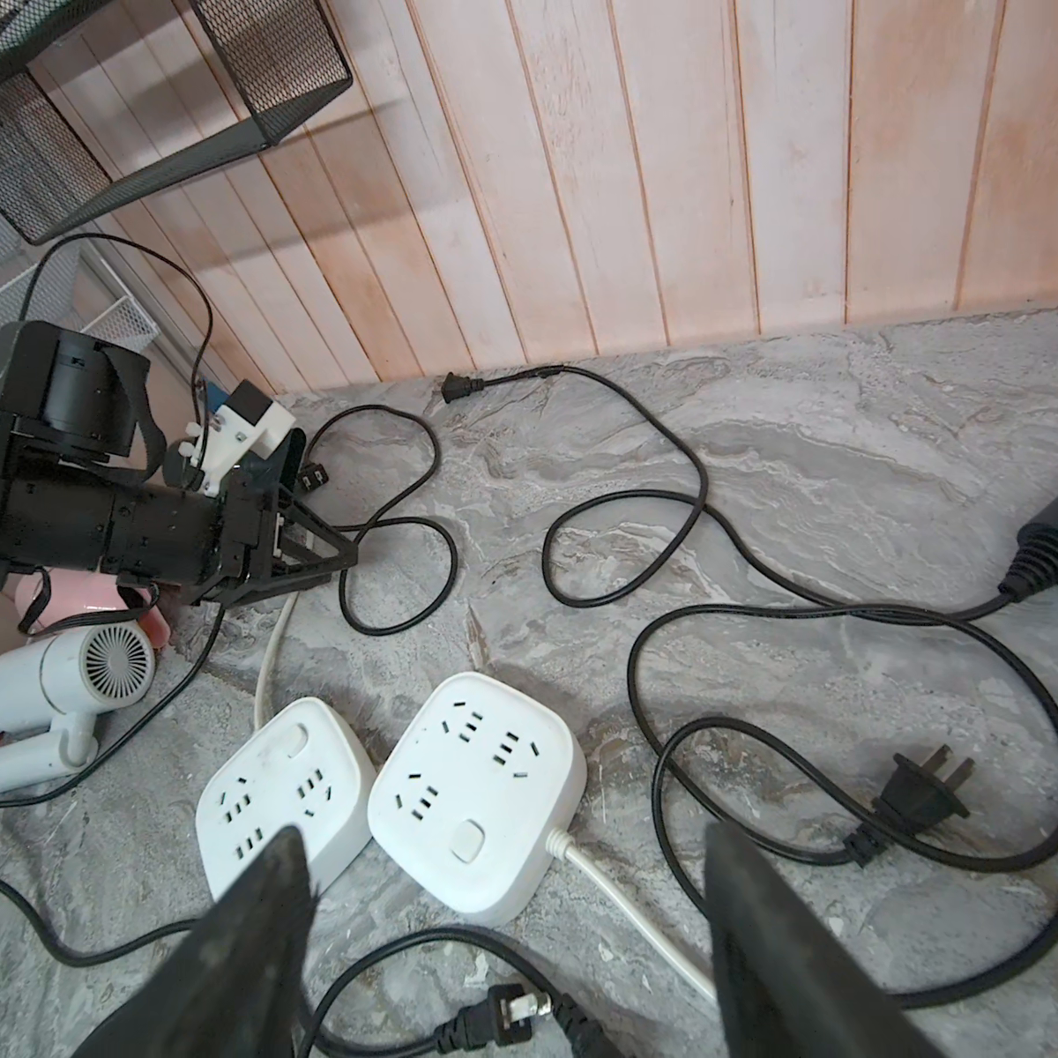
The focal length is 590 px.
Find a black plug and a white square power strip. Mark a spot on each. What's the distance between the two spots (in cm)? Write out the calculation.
Black plug: pixel (495, 1019), depth ≈ 24.7 cm
White square power strip: pixel (483, 777), depth ≈ 30.4 cm
Offset across the image ≈ 7.2 cm
Depth offset = 30.4 − 24.7 = 5.7 cm
Distance = √(offset across the image² + depth offset²) = √(7.2² + 5.7²) = 9.2 cm
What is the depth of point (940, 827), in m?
0.247
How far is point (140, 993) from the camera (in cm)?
6.1
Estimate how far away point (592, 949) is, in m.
0.267
